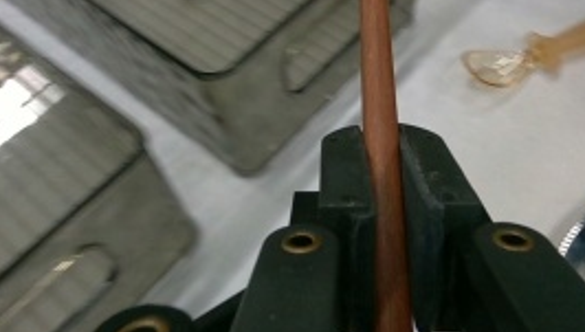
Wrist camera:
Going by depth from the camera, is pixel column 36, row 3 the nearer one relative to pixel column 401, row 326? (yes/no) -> no
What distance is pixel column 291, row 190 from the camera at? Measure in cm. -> Close to 23.3 centimetres.
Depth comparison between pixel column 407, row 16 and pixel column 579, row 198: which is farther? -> Pixel column 407, row 16 is the more distant one.
